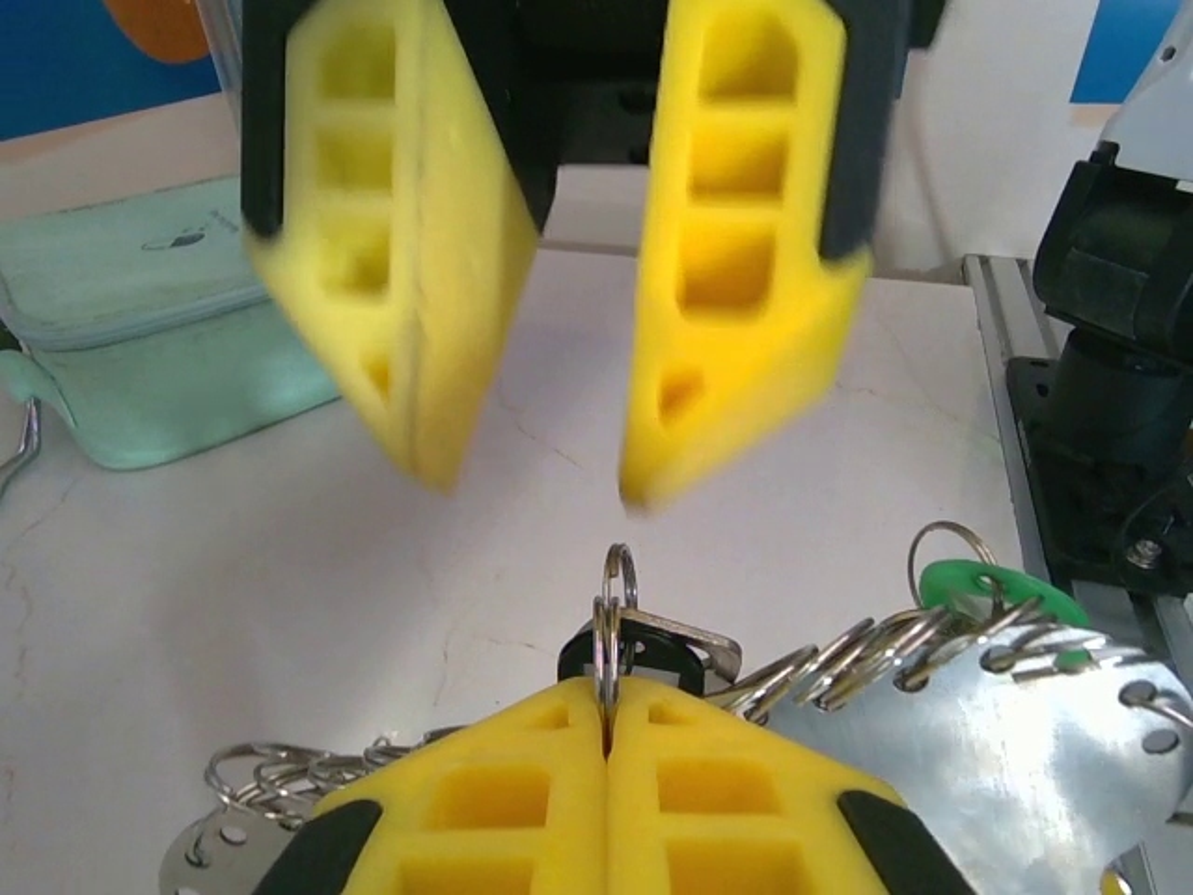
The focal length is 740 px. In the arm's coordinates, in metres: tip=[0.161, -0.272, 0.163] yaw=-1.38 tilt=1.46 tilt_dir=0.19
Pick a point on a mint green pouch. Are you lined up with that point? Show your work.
Mint green pouch: pixel (159, 345)
Going straight down, the gripper lands: below the picture
Gap right in the picture ~ -0.237 m
Gap up in the picture ~ 0.292 m
Picture right, in the arm's axes = (cos(yaw), sin(yaw)) = (cos(-1.38), sin(-1.38)) = (0.190, -0.982)
Picture up, in the arm's axes = (-sin(yaw), cos(yaw)) = (0.982, 0.190)
Move = gap right * picture right + gap up * picture up = -0.237 * (0.190, -0.982) + 0.292 * (0.982, 0.190) = (0.242, 0.288) m
Target = tip + move = (0.161, -0.272) + (0.242, 0.288) = (0.403, 0.016) m
Distance to move = sqrt(0.242**2 + 0.288**2) = 0.376 m
Lined up (within 0.02 m)? 0.376 >= 0.02, so no
